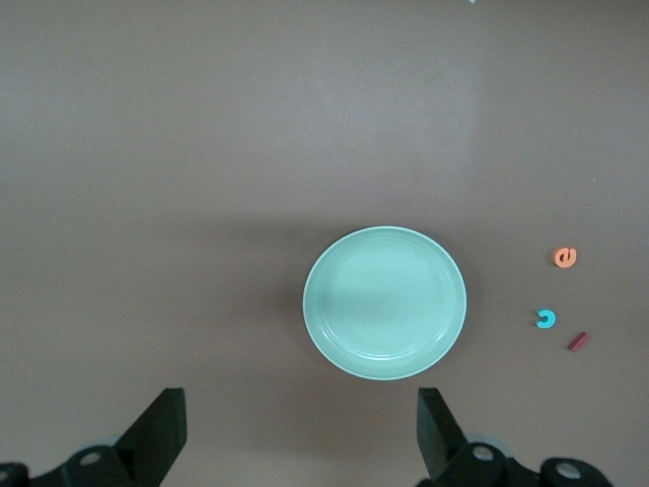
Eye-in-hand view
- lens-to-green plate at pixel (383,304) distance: 498 millimetres.
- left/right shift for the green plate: 81 millimetres right.
